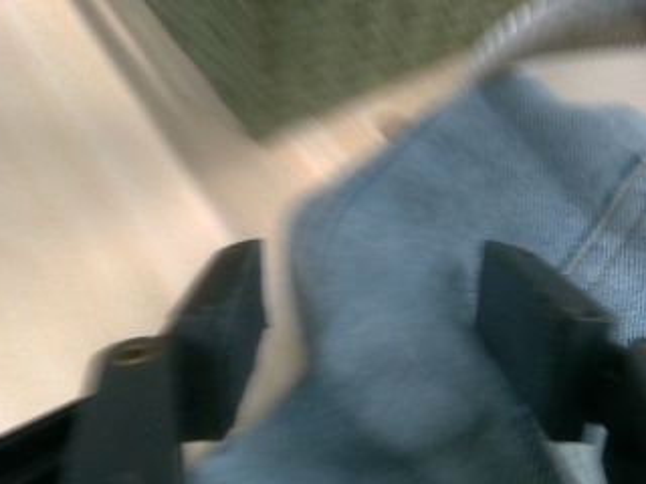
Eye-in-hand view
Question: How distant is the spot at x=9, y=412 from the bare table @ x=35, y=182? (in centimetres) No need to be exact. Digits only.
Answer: 9

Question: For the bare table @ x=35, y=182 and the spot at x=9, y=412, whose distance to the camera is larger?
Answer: bare table @ x=35, y=182

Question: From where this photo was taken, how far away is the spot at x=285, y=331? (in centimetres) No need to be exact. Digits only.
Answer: 16

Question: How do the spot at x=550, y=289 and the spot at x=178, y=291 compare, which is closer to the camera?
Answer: spot at x=550, y=289

